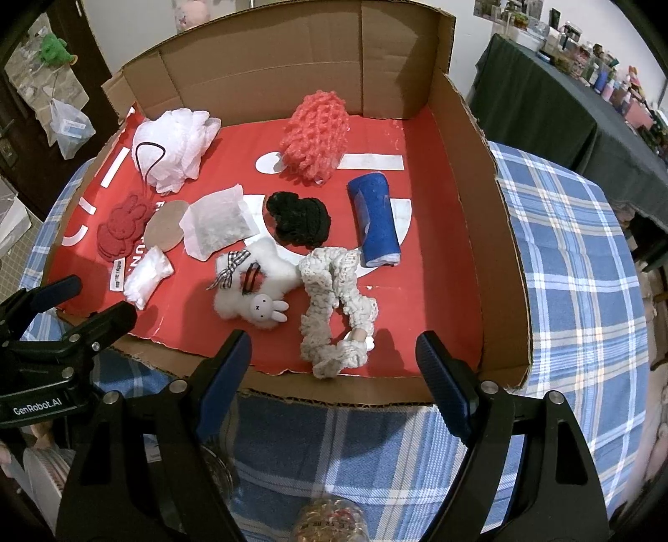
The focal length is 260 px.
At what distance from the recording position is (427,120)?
0.208 m

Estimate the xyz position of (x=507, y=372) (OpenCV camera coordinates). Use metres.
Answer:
(0.074, 0.045, 0.084)

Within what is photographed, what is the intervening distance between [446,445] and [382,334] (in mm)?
86

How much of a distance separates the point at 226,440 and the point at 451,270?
182 millimetres

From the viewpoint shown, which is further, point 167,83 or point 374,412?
point 167,83

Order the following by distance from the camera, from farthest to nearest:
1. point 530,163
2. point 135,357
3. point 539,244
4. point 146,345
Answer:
1. point 530,163
2. point 539,244
3. point 146,345
4. point 135,357

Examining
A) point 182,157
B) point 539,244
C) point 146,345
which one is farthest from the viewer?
point 182,157

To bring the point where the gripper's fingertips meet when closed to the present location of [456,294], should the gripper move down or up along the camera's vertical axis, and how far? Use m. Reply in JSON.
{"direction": "up", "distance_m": 0.019}

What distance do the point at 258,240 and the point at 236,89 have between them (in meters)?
0.185

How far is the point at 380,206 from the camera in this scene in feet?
0.571

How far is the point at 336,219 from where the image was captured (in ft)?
0.627

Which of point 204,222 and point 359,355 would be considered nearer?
point 359,355

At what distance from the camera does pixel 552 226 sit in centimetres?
17.9

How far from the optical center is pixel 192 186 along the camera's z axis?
0.721ft

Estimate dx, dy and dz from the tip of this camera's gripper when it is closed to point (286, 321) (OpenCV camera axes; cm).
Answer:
(-3.0, -0.2, 2.8)

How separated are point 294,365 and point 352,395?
0.048 metres

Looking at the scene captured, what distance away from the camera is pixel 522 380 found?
7.2 cm

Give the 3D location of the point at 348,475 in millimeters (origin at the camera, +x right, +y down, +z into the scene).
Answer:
(10, 125, 116)

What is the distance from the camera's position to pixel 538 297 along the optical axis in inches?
5.99

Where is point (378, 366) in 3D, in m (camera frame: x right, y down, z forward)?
(0.028, 0.059, 0.143)

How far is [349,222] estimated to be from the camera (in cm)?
18.9

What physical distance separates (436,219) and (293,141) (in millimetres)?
120

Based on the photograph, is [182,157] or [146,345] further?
[182,157]

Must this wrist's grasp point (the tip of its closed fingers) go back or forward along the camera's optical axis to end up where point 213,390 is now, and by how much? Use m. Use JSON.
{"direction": "back", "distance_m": 0.059}

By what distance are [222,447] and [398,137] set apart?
0.989ft

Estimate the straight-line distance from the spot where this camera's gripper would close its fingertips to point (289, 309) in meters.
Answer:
0.043

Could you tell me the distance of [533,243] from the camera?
0.566ft
